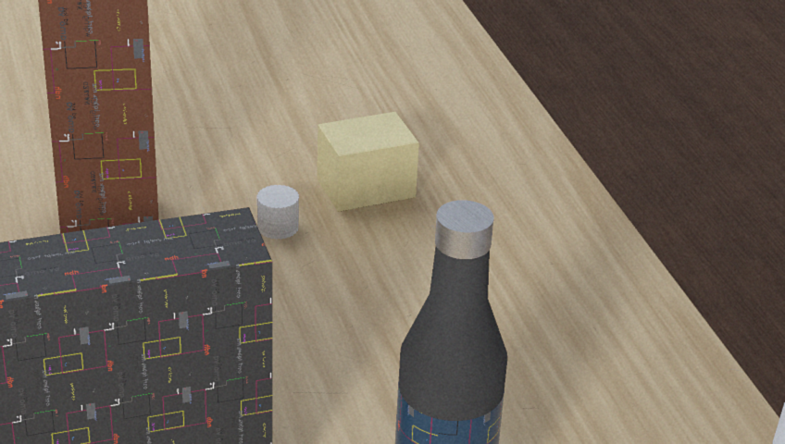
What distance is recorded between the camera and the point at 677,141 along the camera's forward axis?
2632mm

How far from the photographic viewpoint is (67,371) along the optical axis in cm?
85.6

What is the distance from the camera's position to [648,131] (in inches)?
104.53

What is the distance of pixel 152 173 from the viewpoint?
1.14 metres

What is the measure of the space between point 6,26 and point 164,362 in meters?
0.69

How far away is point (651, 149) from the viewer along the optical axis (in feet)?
8.56

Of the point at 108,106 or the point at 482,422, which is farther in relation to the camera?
the point at 108,106

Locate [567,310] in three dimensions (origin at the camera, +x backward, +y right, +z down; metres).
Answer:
(-1.142, 0.127, 0.064)

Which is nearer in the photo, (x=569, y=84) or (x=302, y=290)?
(x=302, y=290)

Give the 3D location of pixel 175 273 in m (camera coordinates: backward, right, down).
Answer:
(-0.843, -0.116, 0.027)

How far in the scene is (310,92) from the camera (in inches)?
54.53

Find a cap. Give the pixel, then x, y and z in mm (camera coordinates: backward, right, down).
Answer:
[278, 212], at (-1187, -86, -7)

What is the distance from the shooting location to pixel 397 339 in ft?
3.63

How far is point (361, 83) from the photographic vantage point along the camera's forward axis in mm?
1402

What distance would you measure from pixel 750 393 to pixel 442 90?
0.45 m

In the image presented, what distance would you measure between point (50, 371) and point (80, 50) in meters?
0.30

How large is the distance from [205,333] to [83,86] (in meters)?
0.29

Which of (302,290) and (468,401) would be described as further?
(302,290)
